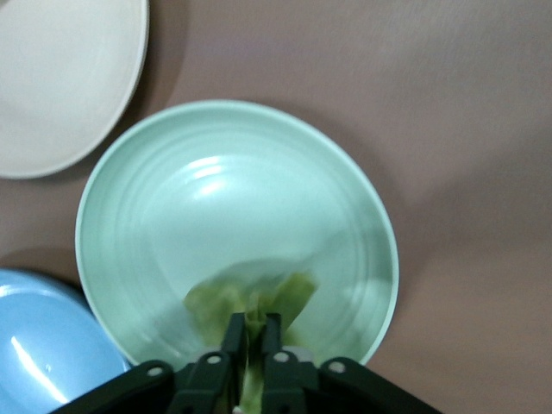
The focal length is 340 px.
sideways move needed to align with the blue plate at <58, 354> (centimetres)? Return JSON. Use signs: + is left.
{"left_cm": 15.5}
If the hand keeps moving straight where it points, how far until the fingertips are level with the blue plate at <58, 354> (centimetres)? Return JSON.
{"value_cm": 8.2}
